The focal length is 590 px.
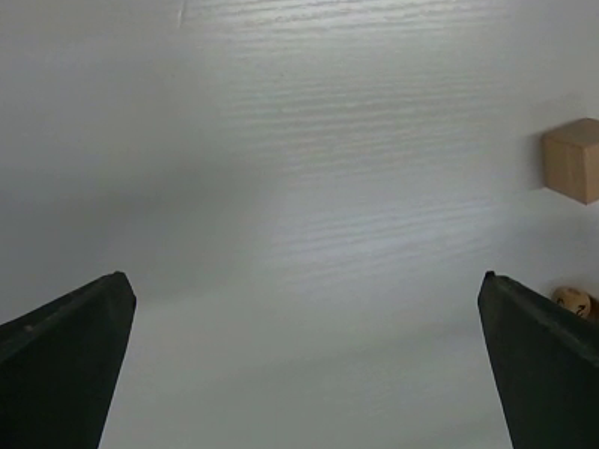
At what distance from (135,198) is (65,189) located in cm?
2.6

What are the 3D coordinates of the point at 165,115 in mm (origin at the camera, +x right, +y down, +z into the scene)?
(-52, -42, 230)

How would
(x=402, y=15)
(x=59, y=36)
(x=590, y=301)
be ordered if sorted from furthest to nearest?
(x=590, y=301), (x=402, y=15), (x=59, y=36)

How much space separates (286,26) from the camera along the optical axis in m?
0.230

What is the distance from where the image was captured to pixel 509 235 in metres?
0.300

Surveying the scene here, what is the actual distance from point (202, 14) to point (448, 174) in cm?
13.3

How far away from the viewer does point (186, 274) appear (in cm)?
25.5

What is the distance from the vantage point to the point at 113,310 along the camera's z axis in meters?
0.140

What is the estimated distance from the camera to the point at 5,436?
9.6 centimetres

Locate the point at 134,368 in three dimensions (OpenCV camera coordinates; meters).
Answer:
(-0.073, 0.064, 0.263)

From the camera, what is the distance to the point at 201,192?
24.4 cm

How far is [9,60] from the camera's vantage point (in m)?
0.208

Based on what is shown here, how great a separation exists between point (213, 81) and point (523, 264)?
7.46 inches

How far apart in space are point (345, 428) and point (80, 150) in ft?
0.636

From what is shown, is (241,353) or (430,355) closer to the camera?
(241,353)

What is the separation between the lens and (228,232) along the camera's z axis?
254 mm

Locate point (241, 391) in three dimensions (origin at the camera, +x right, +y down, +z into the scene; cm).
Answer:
(-2.7, 8.0, 28.4)

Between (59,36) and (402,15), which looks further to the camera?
(402,15)

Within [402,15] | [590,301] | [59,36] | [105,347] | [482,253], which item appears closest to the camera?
[105,347]

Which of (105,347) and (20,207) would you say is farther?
(20,207)

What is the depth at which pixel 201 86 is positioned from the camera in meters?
0.229

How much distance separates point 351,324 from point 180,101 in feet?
0.442

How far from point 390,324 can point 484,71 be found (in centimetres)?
13.1
